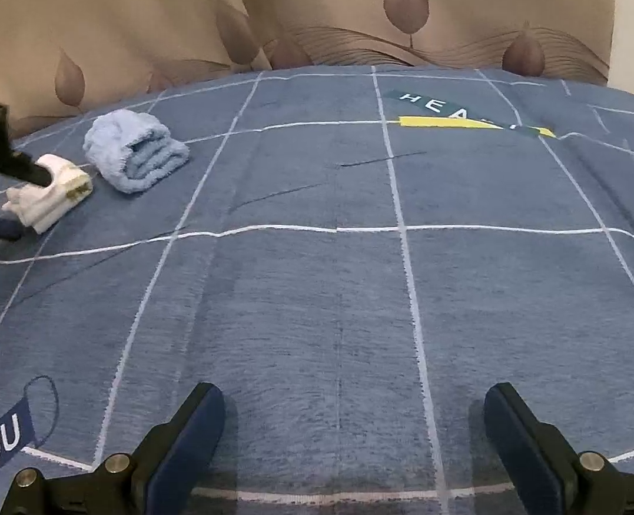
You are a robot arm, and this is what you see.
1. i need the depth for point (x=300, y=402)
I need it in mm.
118
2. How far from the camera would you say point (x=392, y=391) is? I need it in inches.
4.7
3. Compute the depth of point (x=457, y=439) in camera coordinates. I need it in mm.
102
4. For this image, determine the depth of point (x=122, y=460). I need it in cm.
6.8
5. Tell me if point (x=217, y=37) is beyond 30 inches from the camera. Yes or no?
No
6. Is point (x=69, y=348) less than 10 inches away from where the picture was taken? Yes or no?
Yes
